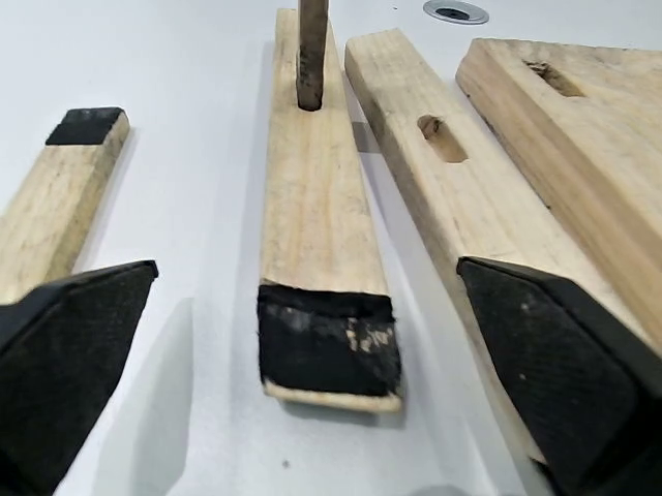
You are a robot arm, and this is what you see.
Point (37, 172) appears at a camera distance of 0.13 m.
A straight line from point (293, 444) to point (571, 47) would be 0.27 m long.
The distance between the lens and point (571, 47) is 0.20 m.
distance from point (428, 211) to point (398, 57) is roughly 0.13 m
